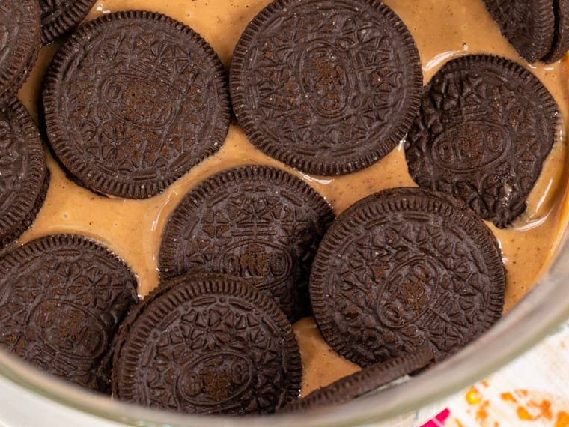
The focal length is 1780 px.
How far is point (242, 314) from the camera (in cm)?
40.7
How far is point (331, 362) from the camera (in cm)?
41.7
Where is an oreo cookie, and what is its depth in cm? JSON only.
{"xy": [326, 79], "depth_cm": 42.2}
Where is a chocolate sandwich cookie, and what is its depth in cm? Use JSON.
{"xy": [405, 277], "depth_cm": 41.4}
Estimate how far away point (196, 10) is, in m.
0.432
